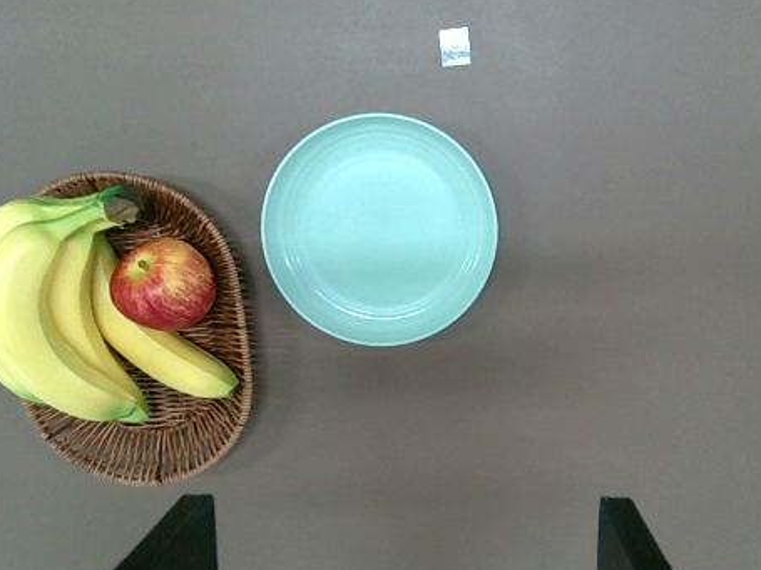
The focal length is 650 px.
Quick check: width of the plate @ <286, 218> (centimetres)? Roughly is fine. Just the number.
20
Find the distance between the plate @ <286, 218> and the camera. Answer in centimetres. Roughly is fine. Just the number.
56
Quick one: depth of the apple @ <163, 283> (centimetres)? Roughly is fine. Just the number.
50
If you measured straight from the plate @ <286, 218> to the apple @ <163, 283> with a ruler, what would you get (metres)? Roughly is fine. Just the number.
0.11
